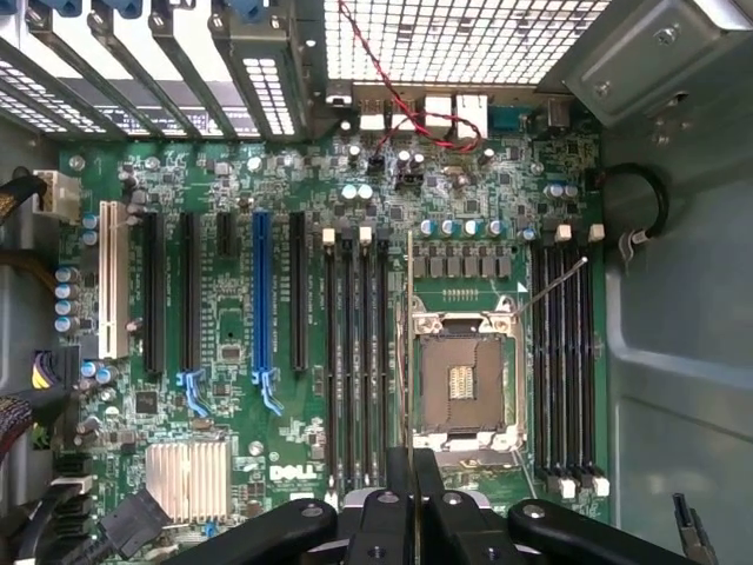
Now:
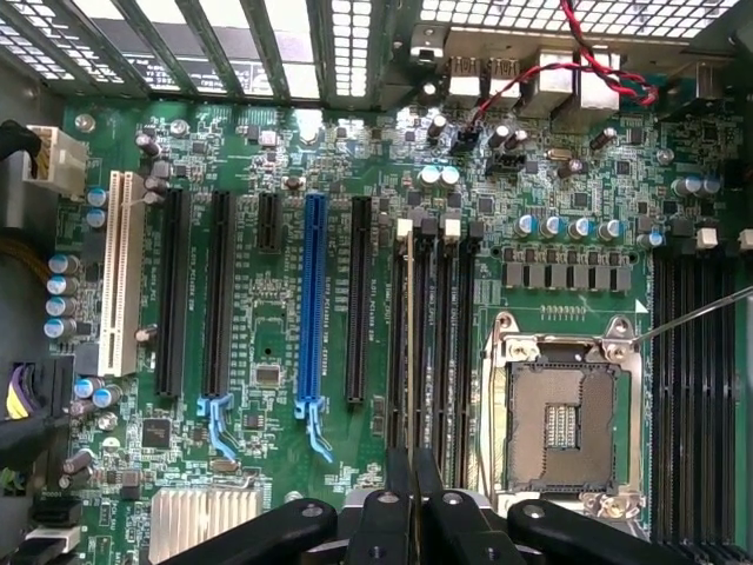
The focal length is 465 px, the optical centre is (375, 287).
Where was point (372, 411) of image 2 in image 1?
[313, 377]
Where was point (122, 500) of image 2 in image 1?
[123, 454]
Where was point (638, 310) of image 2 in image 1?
[519, 290]
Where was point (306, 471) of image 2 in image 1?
[264, 425]
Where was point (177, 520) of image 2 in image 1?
[165, 467]
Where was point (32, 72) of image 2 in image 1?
[34, 128]
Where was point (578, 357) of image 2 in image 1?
[473, 328]
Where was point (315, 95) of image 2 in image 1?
[256, 134]
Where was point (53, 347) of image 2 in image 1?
[62, 339]
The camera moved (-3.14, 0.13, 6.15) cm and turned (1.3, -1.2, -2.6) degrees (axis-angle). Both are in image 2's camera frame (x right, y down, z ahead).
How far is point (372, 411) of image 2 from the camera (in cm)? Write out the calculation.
Match in image 1: (313, 377)
Lens distortion: small
With the camera's turn undone = (313, 377) rotated by (-1.3, 1.2, 2.6) degrees = (318, 385)
Parallax in x = 318 - 372 = -54 px
Pixels from centre = 318 - 375 = -57 px
Depth = (focal length · move right - pixels from centre · move ahead) / parallax = (465 · (-3.14) - (-57) · 6.15) / (-54) = (-1460.1 - (-350.55)) / (-54) = -1109.55 / (-54) = 20.5 cm
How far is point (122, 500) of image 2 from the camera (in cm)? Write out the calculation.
Match in image 1: (123, 454)
Lens distortion: small
With the camera's turn undone = (123, 454) rotated by (-1.3, 1.2, 2.6) degrees = (126, 453)
Parallax in y = 453 - 500 = -47 px
Pixels from centre = 453 - 287 = 166 px
Depth = (focal length · move down - pixels from centre · move ahead) / parallax = (465 · 0.13 - 166 · 6.15) / (-47) = (60.45 - 1020.9) / (-47) = -960.45 / (-47) = 20.4 cm
